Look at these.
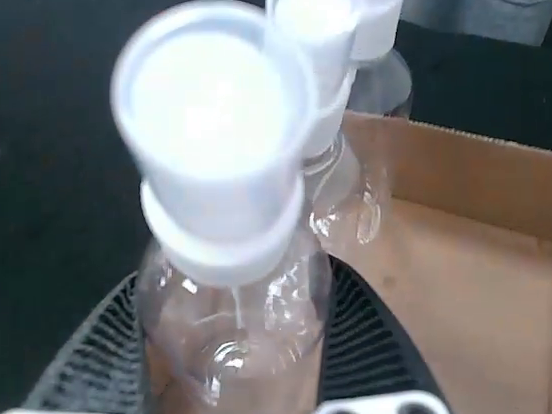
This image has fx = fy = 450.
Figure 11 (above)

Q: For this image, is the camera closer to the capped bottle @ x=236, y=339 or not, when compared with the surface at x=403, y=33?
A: yes
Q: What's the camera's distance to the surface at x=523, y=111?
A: roughly 29.8 cm
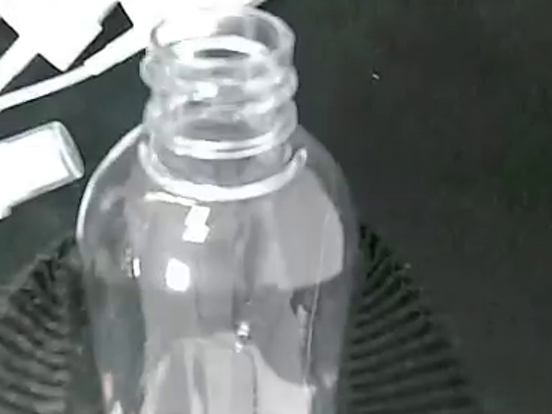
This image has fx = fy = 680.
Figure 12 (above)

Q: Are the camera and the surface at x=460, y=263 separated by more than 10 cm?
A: yes
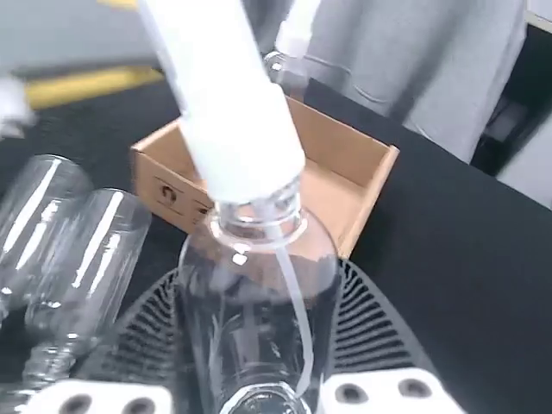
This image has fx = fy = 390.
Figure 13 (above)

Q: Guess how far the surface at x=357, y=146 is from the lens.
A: roughly 34.7 cm
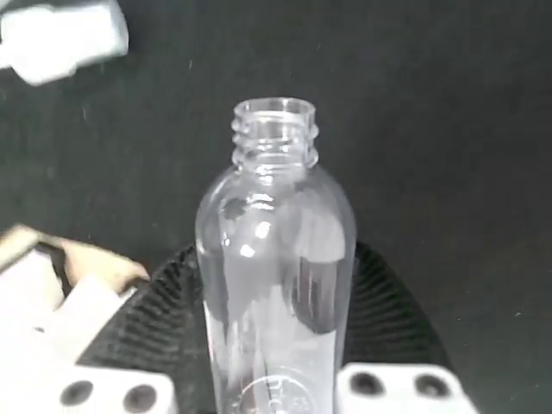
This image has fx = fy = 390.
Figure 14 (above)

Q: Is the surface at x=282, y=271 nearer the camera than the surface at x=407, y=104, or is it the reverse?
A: the surface at x=282, y=271
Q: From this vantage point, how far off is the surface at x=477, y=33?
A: roughly 16.3 cm
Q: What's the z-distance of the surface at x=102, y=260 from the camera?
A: roughly 20.2 cm
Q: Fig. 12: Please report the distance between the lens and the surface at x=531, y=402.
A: roughly 24.0 cm
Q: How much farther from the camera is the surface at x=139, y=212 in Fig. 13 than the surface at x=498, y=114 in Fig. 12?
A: 3.4 cm
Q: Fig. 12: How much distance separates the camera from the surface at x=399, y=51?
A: roughly 20.9 cm
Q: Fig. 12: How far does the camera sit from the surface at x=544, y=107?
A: roughly 22.0 cm
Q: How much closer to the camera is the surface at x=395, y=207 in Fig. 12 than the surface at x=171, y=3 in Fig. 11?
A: 21.6 cm
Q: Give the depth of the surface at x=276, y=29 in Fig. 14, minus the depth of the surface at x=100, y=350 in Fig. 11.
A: 6.7 cm
